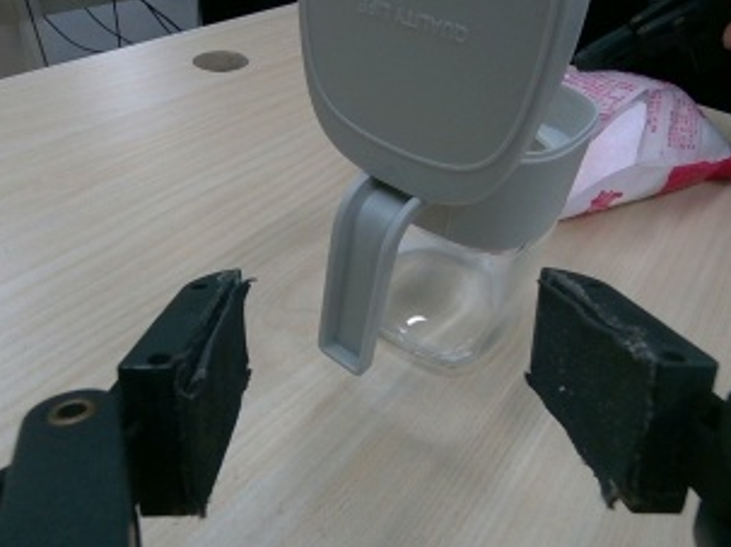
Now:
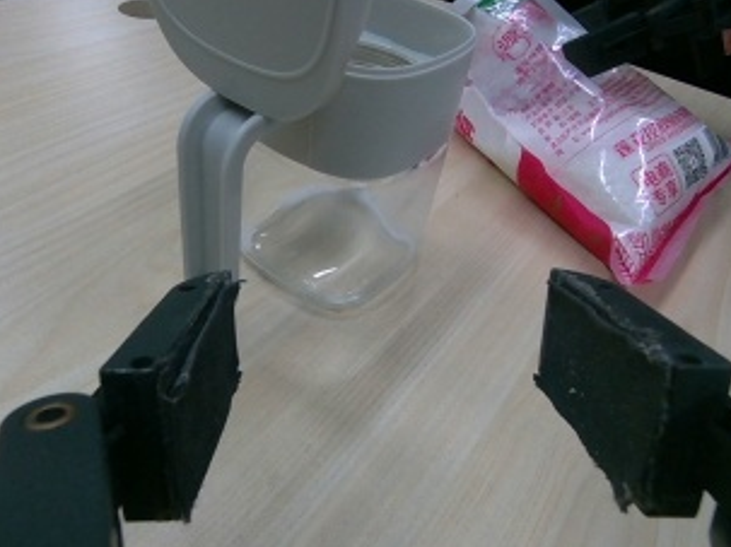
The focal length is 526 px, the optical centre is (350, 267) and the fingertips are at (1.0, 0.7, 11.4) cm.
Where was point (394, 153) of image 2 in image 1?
[530, 228]
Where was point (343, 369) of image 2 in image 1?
[467, 427]
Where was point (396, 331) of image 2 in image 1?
[510, 387]
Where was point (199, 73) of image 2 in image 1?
[352, 157]
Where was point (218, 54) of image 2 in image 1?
[381, 144]
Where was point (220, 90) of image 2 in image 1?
[374, 173]
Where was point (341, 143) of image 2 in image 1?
[485, 219]
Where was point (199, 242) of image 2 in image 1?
[336, 313]
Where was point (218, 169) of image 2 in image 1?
[375, 250]
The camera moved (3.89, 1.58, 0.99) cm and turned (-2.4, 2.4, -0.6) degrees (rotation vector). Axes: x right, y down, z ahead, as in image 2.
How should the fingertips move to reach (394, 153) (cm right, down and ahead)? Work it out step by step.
Match in image 1: (530, 228)
Lens distortion: small
Without the rotation = (530, 228) rotated by (2.4, -2.4, 0.6) degrees = (507, 208)
Disparity in x = 507 − 394 = 113 px
Pixels from centre = 507 − 350 = 157 px
Depth = (focal length × move right − pixels from centre × move ahead) ÷ disparity = (526 × 3.89 − 157 × 0.99) ÷ 113 = (2046.14 − 155.43) ÷ 113 = 1890.71 ÷ 113 = 16.7 cm
Right of the camera = (x − centre x) × depth ÷ focal length = (394 − 350) × 16.7 ÷ 526 = 1.4 cm
Down from the camera = (y − centre y) × depth ÷ focal length = (153 − 267) × 16.7 ÷ 526 = -3.6 cm
From the fingertips = (right, down, depth) − fingertips = (1.4, -3.6, 16.7) − (1.0, 0.7, 11.4) = (0.4, -4.3, 5.3) cm
Is that point where the fingertips would close? no
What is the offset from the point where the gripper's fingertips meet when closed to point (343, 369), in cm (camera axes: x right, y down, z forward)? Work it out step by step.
Match in image 1: (467, 427)
Lens distortion: small
Without the rotation = (467, 427) rotated by (2.4, -2.4, 0.6) degrees = (441, 403)
Disparity in x = 441 − 343 = 98 px
Pixels from centre = 441 − 350 = 91 px
Depth = (focal length × move right − pixels from centre × move ahead) ÷ disparity = (526 × 3.89 − 91 × 0.99) ÷ 98 = (2046.14 − 90.09) ÷ 98 = 1956.05 ÷ 98 = 20.0 cm
Right of the camera = (x − centre x) × depth ÷ focal length = (343 − 350) × 20.0 ÷ 526 = -0.3 cm
Down from the camera = (y − centre y) × depth ÷ focal length = (369 − 267) × 20.0 ÷ 526 = 3.9 cm
From the fingertips = (right, down, depth) − fingertips = (-0.3, 3.9, 20.0) − (1.0, 0.7, 11.4) = (-1.3, 3.2, 8.6) cm
Is that point where the fingertips would close? no
